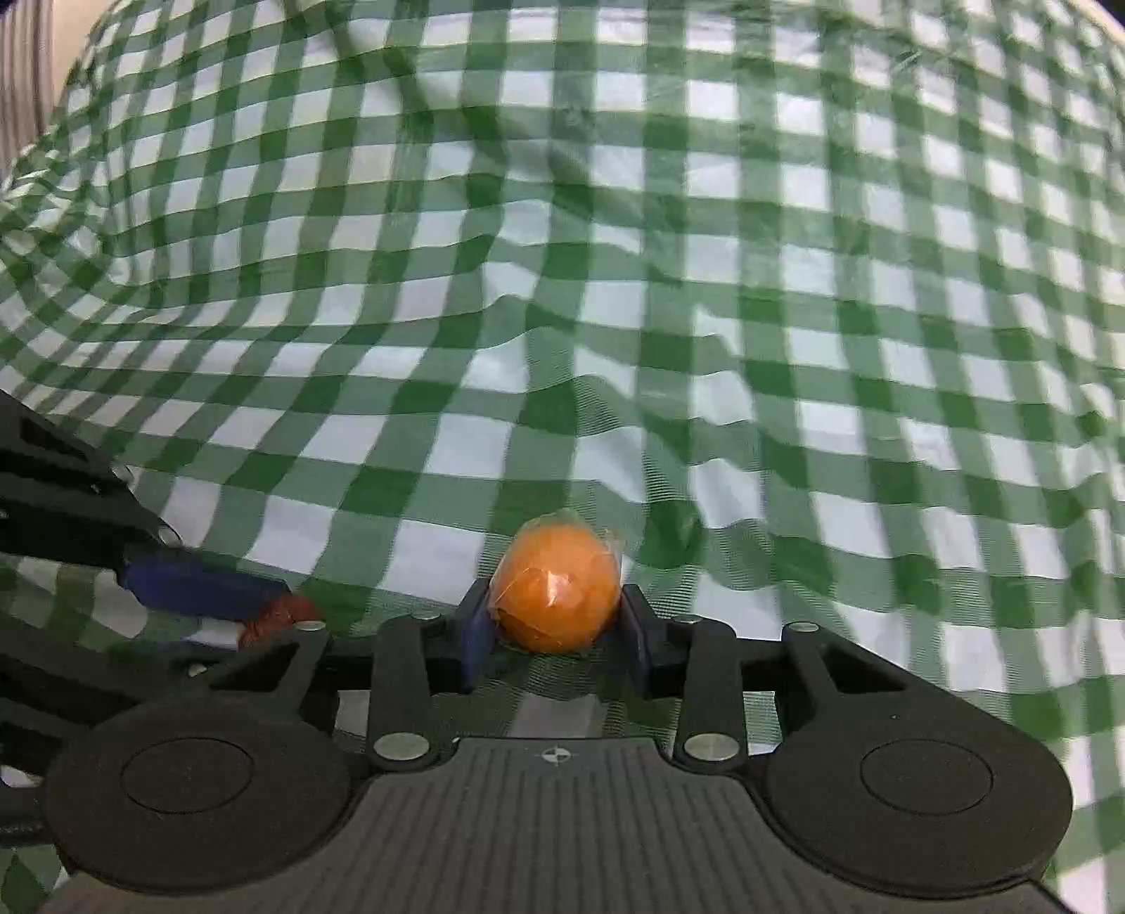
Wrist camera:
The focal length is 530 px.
Q1. In which direction, left or right, would the cloth at (771, 293) travel across the frame if it were taken away from the middle?
A1. right

Q2. Gust hitting the cloth at (771, 293) on its centre-facing side: would it move left or right in the photo?
A2. right

